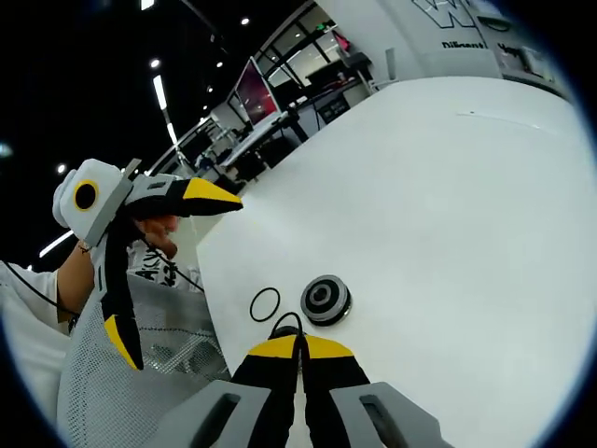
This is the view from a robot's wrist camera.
viewer distance to point <373, 79> = 1516 mm
camera depth of point <357, 214> = 230 mm
camera range to point <436, 213> = 165 mm
point <267, 265> camera depth = 260 mm
distance camera to point <265, 236> = 313 mm
